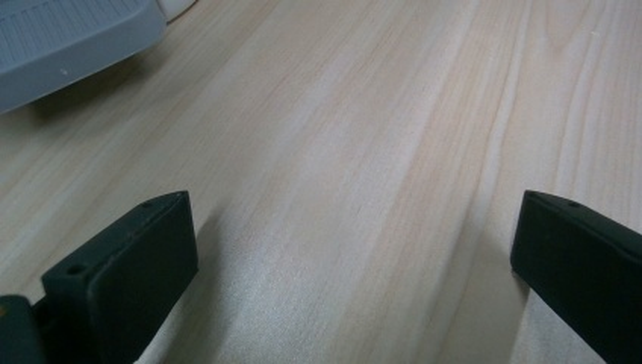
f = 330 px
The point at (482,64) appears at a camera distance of 13.7 centimeters.
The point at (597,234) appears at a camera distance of 6.2 centimeters.
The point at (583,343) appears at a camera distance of 8.9 centimeters.
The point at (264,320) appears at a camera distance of 9.2 centimeters.
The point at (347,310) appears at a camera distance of 9.3 centimeters.
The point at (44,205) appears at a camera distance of 10.6 centimeters.
